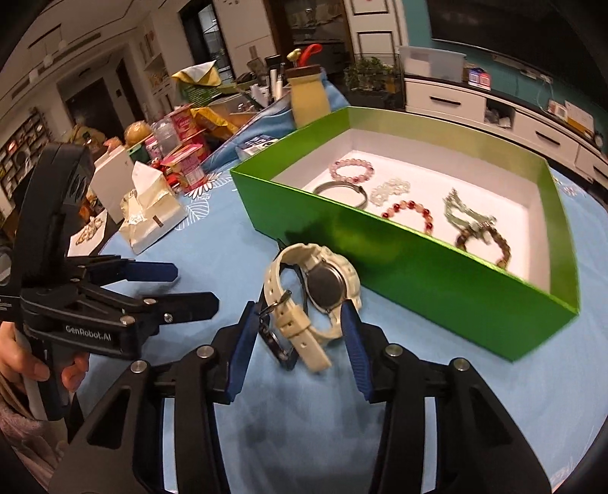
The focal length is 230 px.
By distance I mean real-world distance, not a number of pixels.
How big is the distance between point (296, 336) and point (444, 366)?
0.079 metres

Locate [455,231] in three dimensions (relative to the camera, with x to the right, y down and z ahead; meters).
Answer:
(0.147, -0.015, 0.188)

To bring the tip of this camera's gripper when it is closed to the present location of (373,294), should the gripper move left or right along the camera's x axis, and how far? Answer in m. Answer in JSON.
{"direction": "right", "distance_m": 0.054}

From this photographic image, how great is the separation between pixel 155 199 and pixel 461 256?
317 millimetres

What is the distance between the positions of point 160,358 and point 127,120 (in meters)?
5.133

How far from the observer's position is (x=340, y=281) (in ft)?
0.477

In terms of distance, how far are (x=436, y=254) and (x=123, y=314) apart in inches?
5.98

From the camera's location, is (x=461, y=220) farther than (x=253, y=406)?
Yes

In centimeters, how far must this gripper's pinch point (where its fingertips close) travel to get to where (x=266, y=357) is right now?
5.2

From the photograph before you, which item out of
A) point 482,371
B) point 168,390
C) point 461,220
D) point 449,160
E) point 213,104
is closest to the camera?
point 168,390

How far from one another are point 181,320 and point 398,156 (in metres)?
0.309

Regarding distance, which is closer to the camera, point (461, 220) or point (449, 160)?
point (461, 220)

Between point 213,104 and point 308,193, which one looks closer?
point 308,193

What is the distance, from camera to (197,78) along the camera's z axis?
45.6 centimetres

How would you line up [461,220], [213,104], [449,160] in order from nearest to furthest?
[461,220] < [449,160] < [213,104]

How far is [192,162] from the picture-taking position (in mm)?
327

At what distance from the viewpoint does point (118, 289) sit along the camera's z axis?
0.739 feet

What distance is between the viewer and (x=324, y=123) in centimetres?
26.2

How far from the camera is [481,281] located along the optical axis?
0.296 feet

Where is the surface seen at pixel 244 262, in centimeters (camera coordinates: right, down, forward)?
(-5.3, 1.4, 21.7)

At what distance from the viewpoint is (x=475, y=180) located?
8.67 inches

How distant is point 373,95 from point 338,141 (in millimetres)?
1524

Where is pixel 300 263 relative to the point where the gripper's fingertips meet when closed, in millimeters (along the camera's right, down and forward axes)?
(-2, -25, 34)

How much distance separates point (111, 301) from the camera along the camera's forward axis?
0.277 ft

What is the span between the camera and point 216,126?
1.312ft

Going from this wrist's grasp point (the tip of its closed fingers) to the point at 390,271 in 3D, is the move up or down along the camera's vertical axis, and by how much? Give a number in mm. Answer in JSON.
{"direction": "up", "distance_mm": 21}

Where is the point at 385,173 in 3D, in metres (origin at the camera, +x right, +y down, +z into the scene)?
(0.107, -0.092, 0.270)
